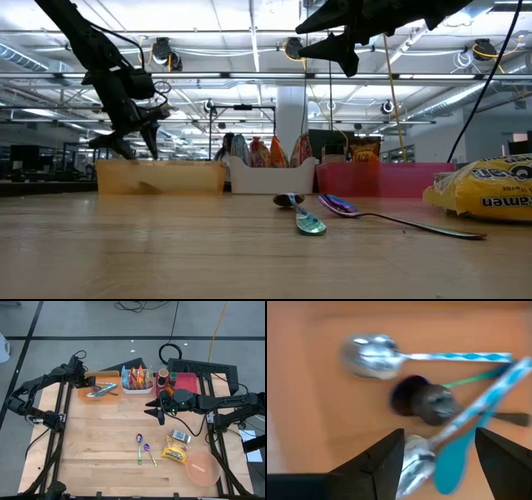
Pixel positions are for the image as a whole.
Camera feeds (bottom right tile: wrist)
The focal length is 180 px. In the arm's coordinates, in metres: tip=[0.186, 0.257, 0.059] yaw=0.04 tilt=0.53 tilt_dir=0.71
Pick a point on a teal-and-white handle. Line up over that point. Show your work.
Teal-and-white handle: pixel (479, 406)
Going straight down, the gripper lands at: (405, 422)
Error right in the image ≈ 0.079 m
Error up in the image ≈ 0.013 m
Image right, in the arm's axes = (cos(yaw), sin(yaw)) = (cos(0.04), sin(0.04)) = (0.999, 0.040)
Image up, in the arm's axes = (-sin(yaw), cos(yaw)) = (-0.040, 0.999)
Move = error right × image right + error up × image up = 0.079 × (0.999, 0.040) + 0.013 × (-0.040, 0.999) = (0.078, 0.016) m
Goal = tip + move = (0.186, 0.257) + (0.078, 0.016) = (0.264, 0.273) m
Length of the move = √(0.078² + 0.016²) = 0.080 m
Lined up to begin with (within 0.02 m)? 0.080 ≥ 0.02, so no
